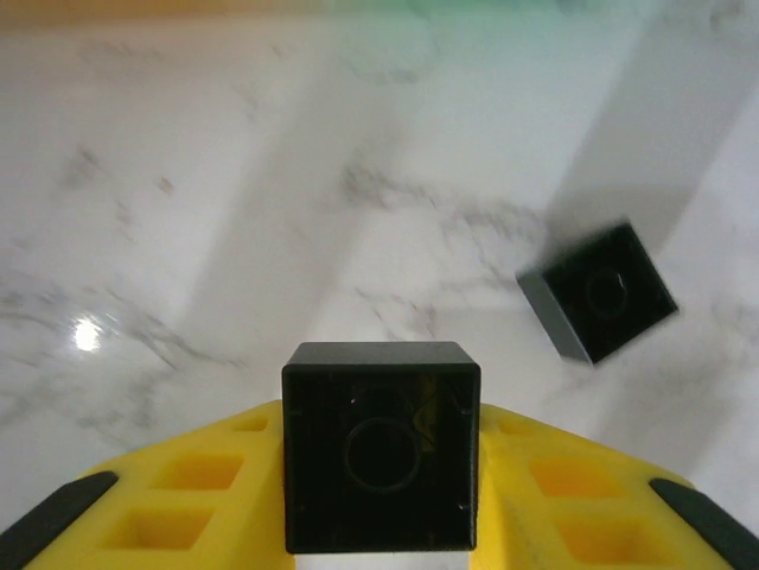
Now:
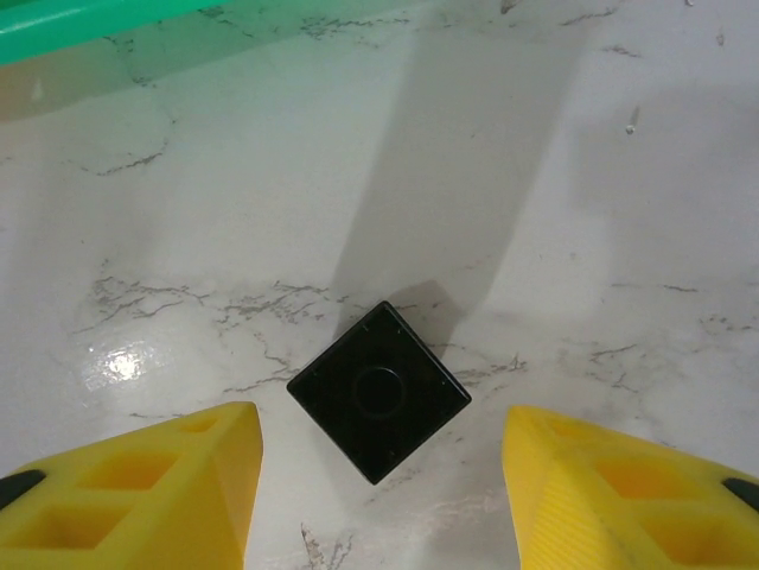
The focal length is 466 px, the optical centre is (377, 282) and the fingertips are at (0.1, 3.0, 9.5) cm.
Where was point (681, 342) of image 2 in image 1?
out of view
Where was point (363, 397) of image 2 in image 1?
[594, 297]
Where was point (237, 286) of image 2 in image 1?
[467, 198]
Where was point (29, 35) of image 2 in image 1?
out of view
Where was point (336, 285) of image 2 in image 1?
[548, 212]
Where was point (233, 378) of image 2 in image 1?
[449, 275]
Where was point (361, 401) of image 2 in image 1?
[592, 300]
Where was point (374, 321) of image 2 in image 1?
[612, 239]
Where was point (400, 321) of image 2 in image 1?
[637, 242]
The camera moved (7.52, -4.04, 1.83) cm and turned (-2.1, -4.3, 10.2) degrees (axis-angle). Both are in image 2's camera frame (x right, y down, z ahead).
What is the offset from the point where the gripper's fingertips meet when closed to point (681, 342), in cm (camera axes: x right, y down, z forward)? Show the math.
Match in image 1: out of view, so can't triangulate
Estimated depth ≈ 13.4 cm
Right of the camera = (x − centre x) × depth / focal length = (681 − 377) × 13.4 / 466 = 8.7 cm
Down from the camera = (y − centre y) × depth / focal length = (342 − 282) × 13.4 / 466 = 1.7 cm
Offset = (right, down, depth) − fingertips = (8.7, 1.7, 13.4) − (0.1, 3.0, 9.5) = (8.6, -1.3, 3.9) cm
Is that point where the fingertips would close? no
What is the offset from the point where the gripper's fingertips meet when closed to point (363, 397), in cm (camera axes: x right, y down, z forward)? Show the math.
Match in image 1: (594, 297)
Lens distortion: small
Without the rotation = (594, 297) rotated by (2.1, 4.3, -10.2) degrees = (636, 237)
Parallax in x = 636 − 363 = 273 px
Pixels from centre = 636 − 377 = 259 px
Depth = (focal length × move right − pixels from centre × move ahead) / parallax = (466 × 7.52 − 259 × 1.83) / 273 = (3504.32 − 473.97) / 273 = 3030.35 / 273 = 11.1 cm
Right of the camera = (x − centre x) × depth / focal length = (363 − 377) × 11.1 / 466 = -0.3 cm
Down from the camera = (y − centre y) × depth / focal length = (397 − 282) × 11.1 / 466 = 2.7 cm
Offset = (right, down, depth) − fingertips = (-0.3, 2.7, 11.1) − (0.1, 3.0, 9.5) = (-0.4, -0.3, 1.6) cm
Is that point where the fingertips would close? maybe
